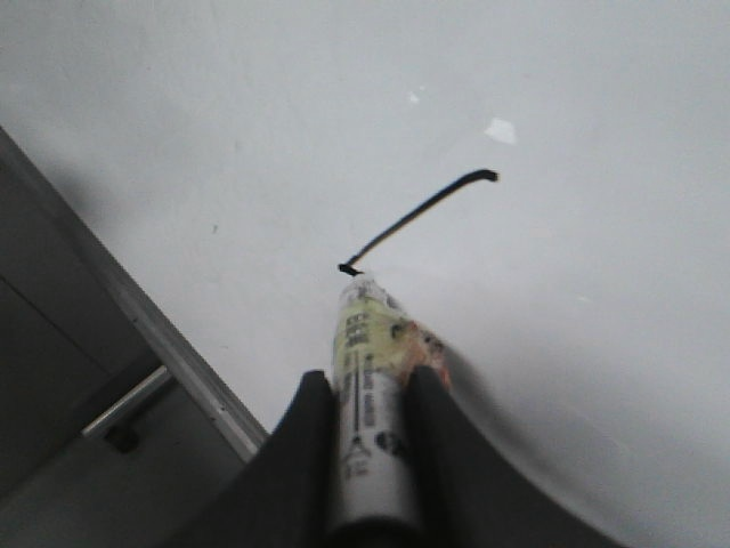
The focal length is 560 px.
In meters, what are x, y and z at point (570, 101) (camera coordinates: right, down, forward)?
(0.051, -0.041, 0.143)

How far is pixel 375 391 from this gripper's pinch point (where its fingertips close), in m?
0.016

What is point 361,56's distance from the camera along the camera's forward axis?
0.626ft

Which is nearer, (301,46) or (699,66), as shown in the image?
(699,66)

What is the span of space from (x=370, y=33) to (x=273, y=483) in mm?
155

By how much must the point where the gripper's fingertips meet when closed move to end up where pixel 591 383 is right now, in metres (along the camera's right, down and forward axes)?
(0.056, -0.001, 0.027)

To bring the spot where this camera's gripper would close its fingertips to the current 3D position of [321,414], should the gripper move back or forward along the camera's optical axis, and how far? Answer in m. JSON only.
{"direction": "back", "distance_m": 0.024}

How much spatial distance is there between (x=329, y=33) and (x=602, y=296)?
0.130 metres

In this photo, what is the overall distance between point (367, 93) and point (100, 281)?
222 millimetres

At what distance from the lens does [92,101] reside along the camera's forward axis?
0.338 metres

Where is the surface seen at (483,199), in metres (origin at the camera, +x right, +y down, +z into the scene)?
(0.033, -0.018, 0.162)

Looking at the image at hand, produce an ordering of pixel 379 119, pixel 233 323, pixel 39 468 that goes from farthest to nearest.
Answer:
pixel 39 468 → pixel 233 323 → pixel 379 119

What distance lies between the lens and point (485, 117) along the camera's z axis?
160 mm

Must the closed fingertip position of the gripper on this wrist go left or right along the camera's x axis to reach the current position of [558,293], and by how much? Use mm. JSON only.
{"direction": "right", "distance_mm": 49}

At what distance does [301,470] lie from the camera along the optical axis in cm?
7.8

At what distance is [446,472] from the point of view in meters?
0.077

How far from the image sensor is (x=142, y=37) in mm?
295

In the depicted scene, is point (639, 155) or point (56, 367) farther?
point (56, 367)

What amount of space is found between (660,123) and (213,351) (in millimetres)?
209

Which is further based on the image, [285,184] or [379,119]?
[285,184]

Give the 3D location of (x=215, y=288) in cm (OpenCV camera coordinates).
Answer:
(-7.2, 1.2, 26.2)

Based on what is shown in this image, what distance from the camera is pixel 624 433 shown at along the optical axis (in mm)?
140

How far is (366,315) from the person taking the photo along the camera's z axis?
0.134 m

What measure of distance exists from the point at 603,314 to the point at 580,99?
54 millimetres

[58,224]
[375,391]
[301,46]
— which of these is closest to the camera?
[375,391]

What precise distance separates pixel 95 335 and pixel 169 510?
1.252 feet

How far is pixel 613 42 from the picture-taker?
13.5cm
